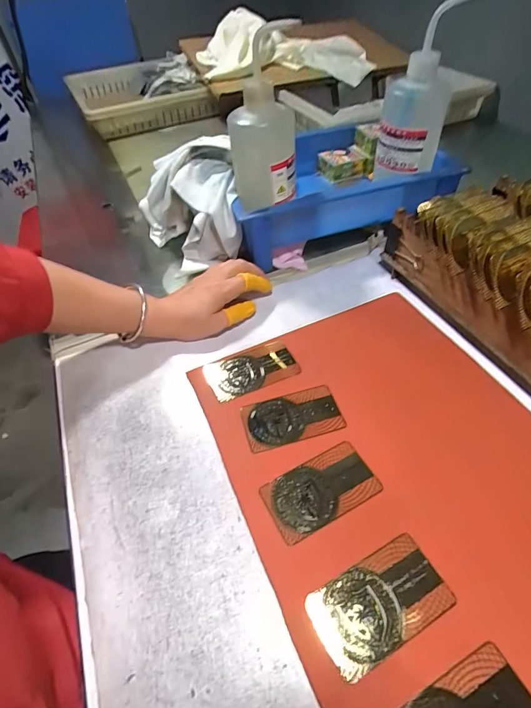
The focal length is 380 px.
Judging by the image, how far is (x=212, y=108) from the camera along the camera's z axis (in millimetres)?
901

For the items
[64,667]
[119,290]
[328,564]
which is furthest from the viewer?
[119,290]

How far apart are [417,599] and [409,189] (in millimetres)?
438

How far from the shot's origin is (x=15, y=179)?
4.750 ft

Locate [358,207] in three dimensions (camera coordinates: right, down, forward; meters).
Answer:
(0.116, -0.182, 0.470)

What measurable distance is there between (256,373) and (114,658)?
0.777 ft

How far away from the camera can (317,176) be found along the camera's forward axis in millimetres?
596

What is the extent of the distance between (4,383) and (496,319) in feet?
5.88

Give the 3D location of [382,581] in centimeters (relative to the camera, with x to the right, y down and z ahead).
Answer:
(7.8, 15.1, 25.0)

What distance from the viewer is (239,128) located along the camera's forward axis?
0.40 meters

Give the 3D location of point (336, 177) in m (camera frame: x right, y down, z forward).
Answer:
(0.110, -0.273, 0.583)

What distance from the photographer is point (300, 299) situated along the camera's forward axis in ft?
1.50

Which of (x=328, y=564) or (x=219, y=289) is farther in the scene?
(x=219, y=289)

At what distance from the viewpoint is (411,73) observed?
41.7cm

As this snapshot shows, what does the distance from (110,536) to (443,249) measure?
0.39 m

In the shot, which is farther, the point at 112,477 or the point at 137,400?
the point at 137,400

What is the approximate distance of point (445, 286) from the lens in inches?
15.68

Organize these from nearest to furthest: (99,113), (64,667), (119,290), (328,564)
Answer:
(328,564), (64,667), (119,290), (99,113)

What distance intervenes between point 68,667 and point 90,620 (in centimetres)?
9.0

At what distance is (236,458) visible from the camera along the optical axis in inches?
12.63

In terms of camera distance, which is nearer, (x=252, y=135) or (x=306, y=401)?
(x=306, y=401)

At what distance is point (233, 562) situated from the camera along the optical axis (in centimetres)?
27.2

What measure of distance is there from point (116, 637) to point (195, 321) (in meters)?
0.28
